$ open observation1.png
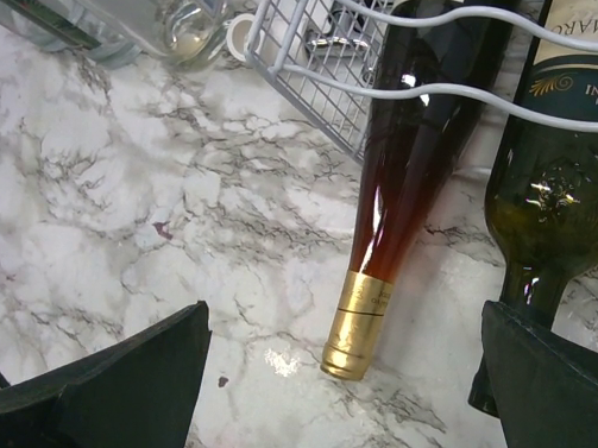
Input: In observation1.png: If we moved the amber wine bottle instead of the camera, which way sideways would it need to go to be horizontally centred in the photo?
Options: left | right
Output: left
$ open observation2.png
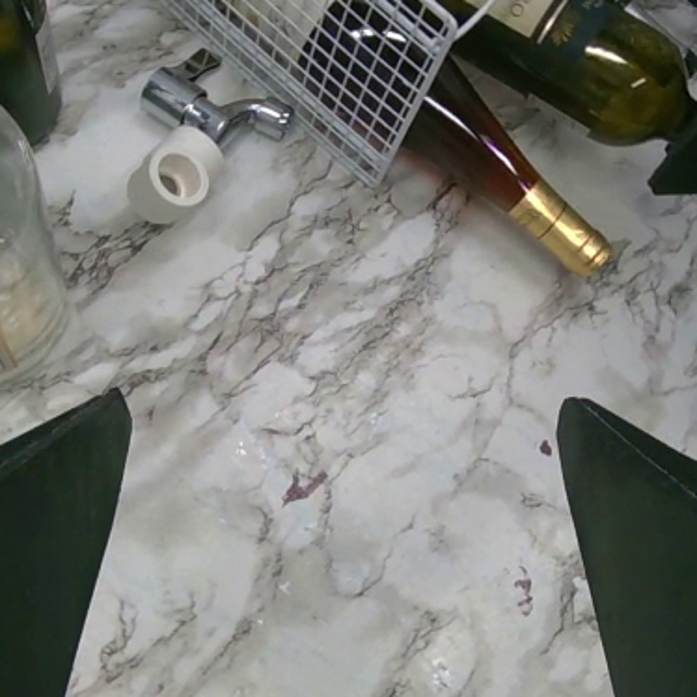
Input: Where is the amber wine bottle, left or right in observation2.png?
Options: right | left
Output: right
